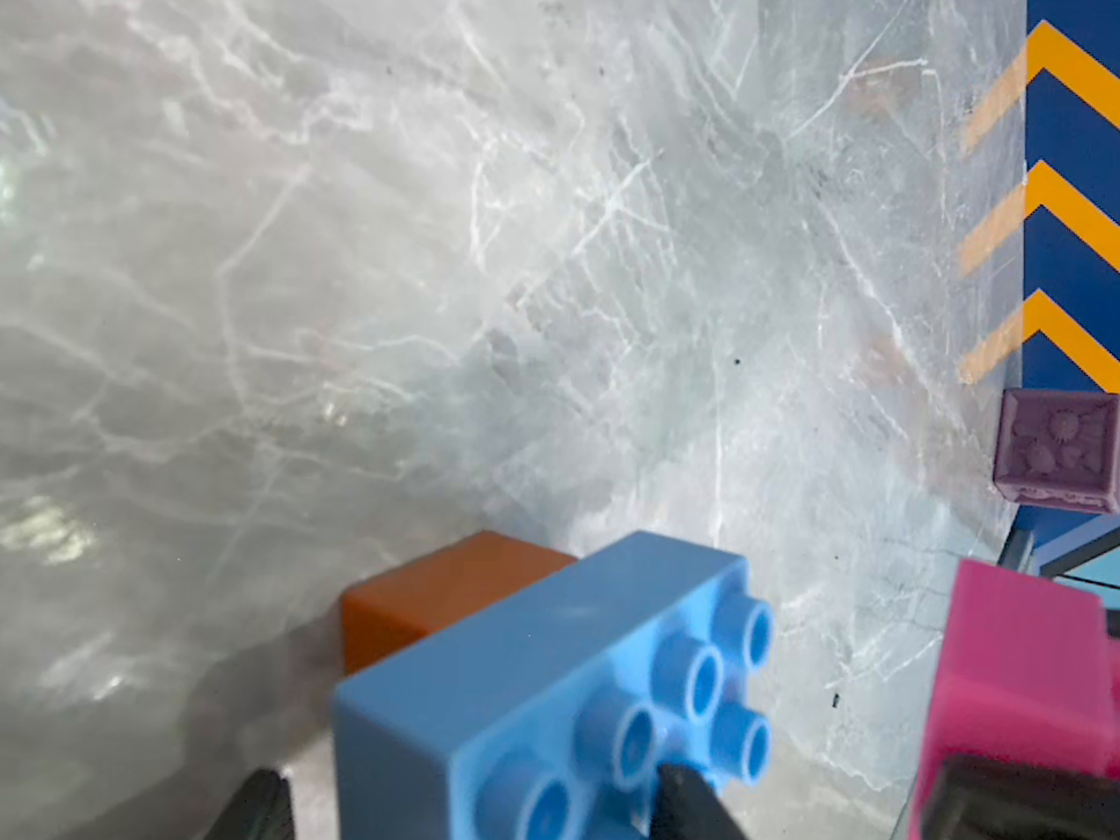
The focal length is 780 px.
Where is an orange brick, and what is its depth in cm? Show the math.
Position in the image: (490, 566)
Opposite edges: (342, 636), (529, 542)
Size in pixels = √((529 - 342)² + (636 - 542)²) = 209 px
Real size ≈ 3.3 cm
Depth = focal length × real size / size in pixels = 780 × 3.3 / 209 = 12.3 cm
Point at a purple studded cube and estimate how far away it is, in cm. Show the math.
Position in the image: (1060, 446)
Opposite edges: (1055, 508), (1063, 393)
Size in pixels = √((1063 - 1055)² + (508 - 393)²) = 115 px
Real size ≈ 6.3 cm
Depth = focal length × real size / size in pixels = 780 × 6.3 / 115 = 42.7 cm
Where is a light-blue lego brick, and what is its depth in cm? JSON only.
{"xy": [505, 735], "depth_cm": 7.8}
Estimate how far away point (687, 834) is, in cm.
8.3
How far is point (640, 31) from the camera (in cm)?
15.7
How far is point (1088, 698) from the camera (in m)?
0.102
